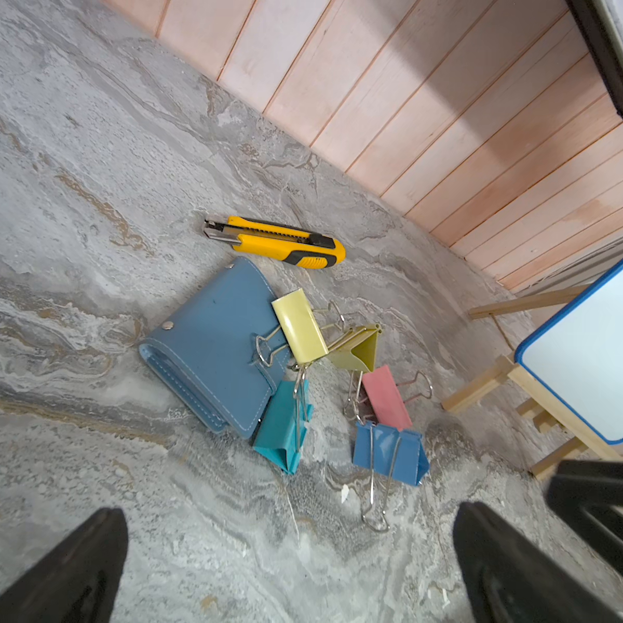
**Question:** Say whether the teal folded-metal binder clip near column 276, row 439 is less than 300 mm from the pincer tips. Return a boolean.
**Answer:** true

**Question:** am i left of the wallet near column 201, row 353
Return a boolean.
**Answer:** false

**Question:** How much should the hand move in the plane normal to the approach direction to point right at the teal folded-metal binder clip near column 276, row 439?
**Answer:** 8 mm to the left and 70 mm down

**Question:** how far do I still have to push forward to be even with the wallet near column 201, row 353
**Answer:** 108 mm

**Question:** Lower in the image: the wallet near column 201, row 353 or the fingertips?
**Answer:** the fingertips

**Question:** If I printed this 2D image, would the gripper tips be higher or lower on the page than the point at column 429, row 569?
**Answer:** higher

